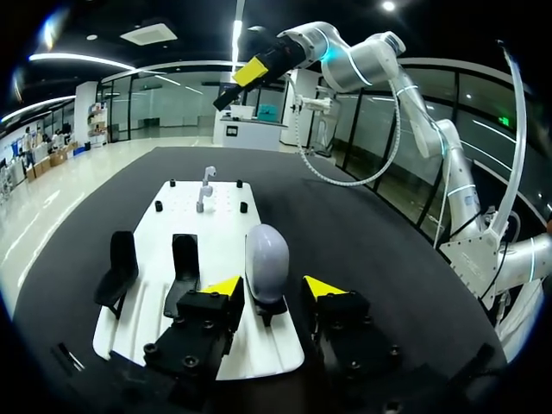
what depth is point <133, 135> at
A. 192 cm
B. 339 cm
B

Please estimate how far point <207, 240> lies from point <405, 190>.
A. 161 cm
B. 257 cm
C. 100 cm
B

Please report how much more distance separates the camera from point <207, 240> than from point <329, 348>.
A. 26 cm
B. 13 cm
C. 105 cm
D. 52 cm
B

How long would a straight line from point <352, 258> to point <133, 135> be?
A. 124 cm
B. 261 cm
C. 1159 cm
D. 550 cm
D

please estimate depth for point <405, 190>
A. 511 cm
B. 320 cm
C. 201 cm
C

Estimate the camera's range to point <316, 165>.
A. 114 cm
B. 57 cm
B

Of point <352, 258> and point <416, 167>, is the latter farther from the camera?
A. No
B. Yes
B

